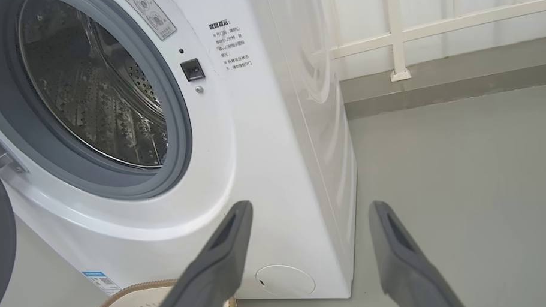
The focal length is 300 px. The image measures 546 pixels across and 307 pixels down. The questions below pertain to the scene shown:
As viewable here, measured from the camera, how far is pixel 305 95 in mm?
384

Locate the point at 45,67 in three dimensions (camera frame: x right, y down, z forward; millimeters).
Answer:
(-392, -149, 533)

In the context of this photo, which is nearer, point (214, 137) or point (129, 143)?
point (214, 137)

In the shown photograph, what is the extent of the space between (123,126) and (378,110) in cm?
77.4

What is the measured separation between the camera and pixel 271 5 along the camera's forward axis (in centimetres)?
30.9

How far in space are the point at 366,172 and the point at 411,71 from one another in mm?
506

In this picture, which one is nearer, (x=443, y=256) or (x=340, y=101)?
(x=443, y=256)

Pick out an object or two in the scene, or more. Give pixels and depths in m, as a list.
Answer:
- washing machine (277,144): 0.347 m
- white railing (457,20): 0.876 m

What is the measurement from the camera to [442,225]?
22.17 inches

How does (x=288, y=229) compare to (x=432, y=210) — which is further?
(x=432, y=210)

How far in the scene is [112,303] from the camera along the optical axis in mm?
539

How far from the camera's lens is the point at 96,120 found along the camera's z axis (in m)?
0.58

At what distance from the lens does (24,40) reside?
18.76 inches

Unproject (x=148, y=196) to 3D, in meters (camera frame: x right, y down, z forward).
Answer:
(-0.195, 0.069, 0.481)

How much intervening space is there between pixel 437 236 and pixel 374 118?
535 millimetres

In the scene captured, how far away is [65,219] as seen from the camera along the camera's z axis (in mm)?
544

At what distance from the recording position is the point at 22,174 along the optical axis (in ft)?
1.72

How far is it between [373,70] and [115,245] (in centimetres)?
96.4
